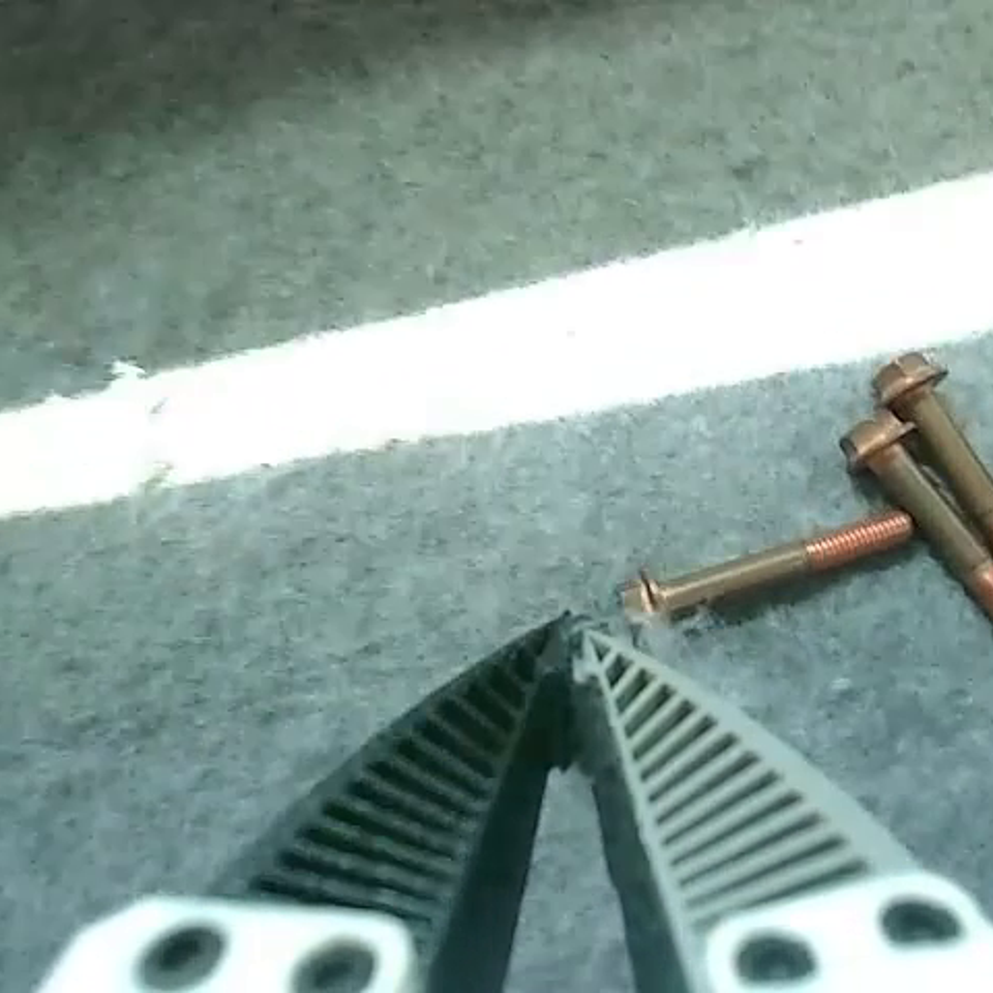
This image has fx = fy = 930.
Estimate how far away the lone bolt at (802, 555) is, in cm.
22.7
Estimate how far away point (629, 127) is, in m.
0.287
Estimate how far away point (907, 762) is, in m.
0.217
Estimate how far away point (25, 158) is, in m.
0.299
